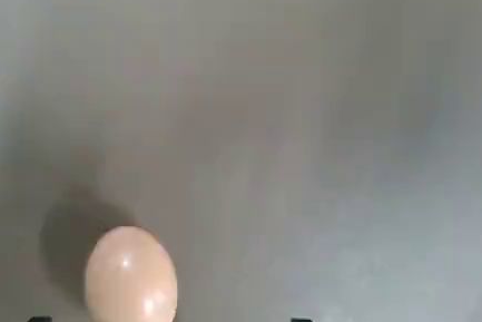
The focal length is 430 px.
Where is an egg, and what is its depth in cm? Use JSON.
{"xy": [131, 281], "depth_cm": 17.1}
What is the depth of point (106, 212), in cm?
20.7
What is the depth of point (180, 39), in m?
0.21
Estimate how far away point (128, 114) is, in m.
0.21
